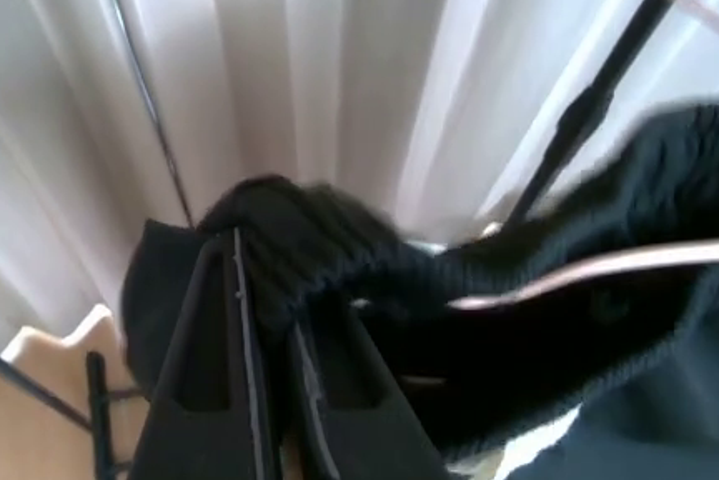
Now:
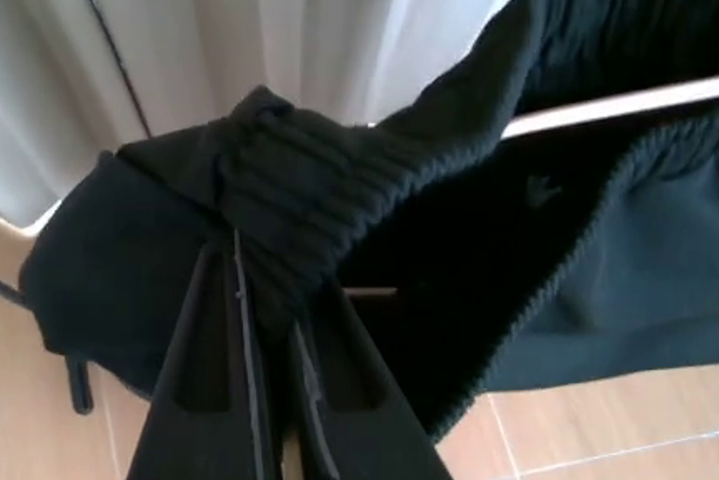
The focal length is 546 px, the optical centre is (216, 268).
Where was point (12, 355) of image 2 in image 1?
[39, 464]
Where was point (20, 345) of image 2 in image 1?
[50, 450]
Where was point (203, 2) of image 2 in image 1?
[249, 125]
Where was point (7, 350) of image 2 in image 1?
[34, 458]
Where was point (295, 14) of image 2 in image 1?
[334, 136]
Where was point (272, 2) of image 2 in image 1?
[313, 125]
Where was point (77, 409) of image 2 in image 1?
out of view
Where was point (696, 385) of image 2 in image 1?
out of view
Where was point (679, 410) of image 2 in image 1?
out of view
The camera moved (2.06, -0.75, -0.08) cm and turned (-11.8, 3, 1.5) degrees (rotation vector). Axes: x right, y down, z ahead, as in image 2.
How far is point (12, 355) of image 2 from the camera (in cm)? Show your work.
In image 1: (39, 464)
Lens distortion: small
Without the rotation = (39, 464) rotated by (11.8, -3, -1.5) degrees = (20, 351)
Parallax in x = 20 - 12 = 8 px, too small to triangulate
Depth by eye ≈ 136.1 cm
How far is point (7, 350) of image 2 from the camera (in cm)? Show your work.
In image 1: (34, 458)
Lens distortion: small
Without the rotation = (34, 458) rotated by (11.8, -3, -1.5) degrees = (15, 346)
Parallax in x = 15 - 7 = 8 px, too small to triangulate
Depth by eye ≈ 136.8 cm
